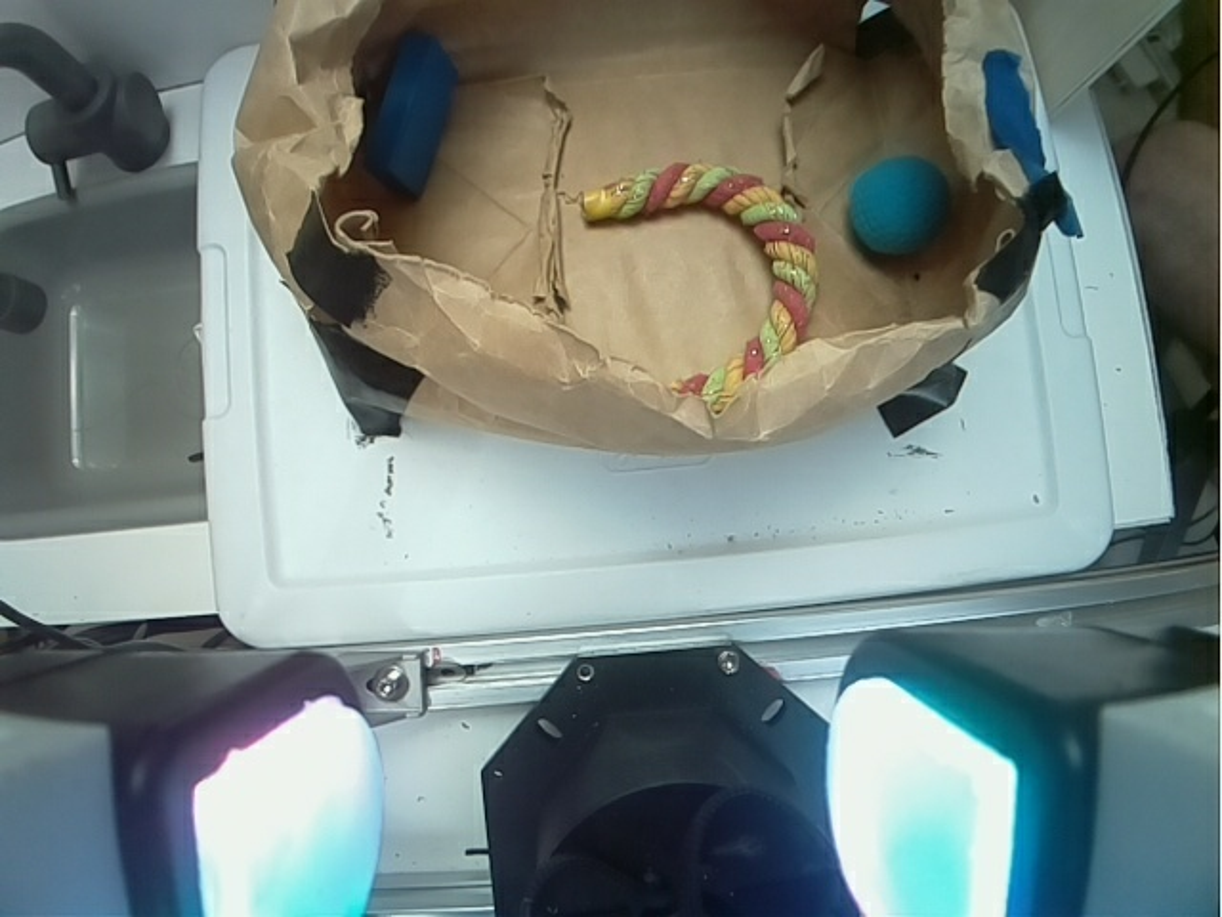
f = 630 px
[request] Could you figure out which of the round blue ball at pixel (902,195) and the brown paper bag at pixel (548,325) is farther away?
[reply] round blue ball
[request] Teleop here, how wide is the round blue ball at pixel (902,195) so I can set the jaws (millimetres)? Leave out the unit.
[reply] 38
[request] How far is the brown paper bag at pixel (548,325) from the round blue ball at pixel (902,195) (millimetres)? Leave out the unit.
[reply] 181
